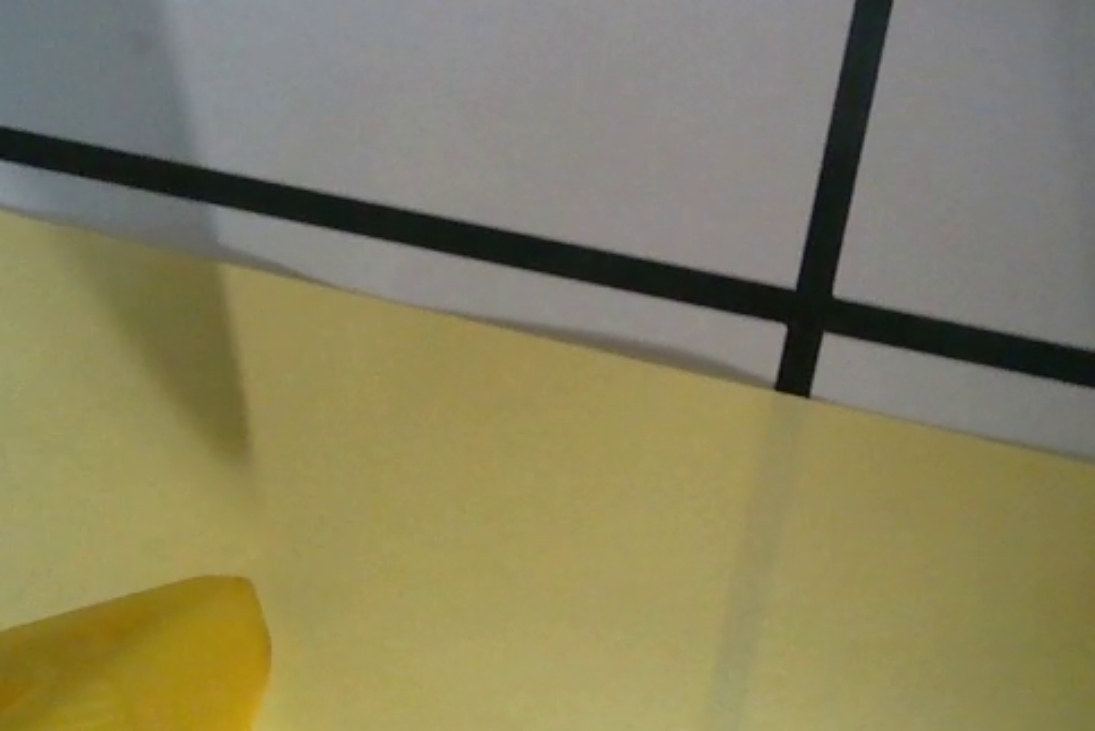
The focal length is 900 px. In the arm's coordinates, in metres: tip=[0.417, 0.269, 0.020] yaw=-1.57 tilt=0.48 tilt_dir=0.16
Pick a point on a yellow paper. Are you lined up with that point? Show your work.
Yellow paper: pixel (575, 582)
Where the gripper would land: (701, 601)
Error right in the picture ≈ -0.014 m
Error up in the picture ≈ 0.002 m
Picture right, in the arm's axes = (cos(yaw), sin(yaw)) = (cos(-1.57), sin(-1.57)) = (0.001, -1.000)
Picture up, in the arm's axes = (-sin(yaw), cos(yaw)) = (1.000, 0.001)
Move = error right · picture right + error up · picture up = -0.014 · (0.001, -1.000) + 0.002 · (1.000, 0.001) = (0.002, 0.014) m
Target = tip + move = (0.417, 0.269) + (0.002, 0.014) = (0.419, 0.283) m
Length of the move = √(0.002² + 0.014²) = 0.014 m
Lined up (within 0.02 m)? 0.014 < 0.02, so yes
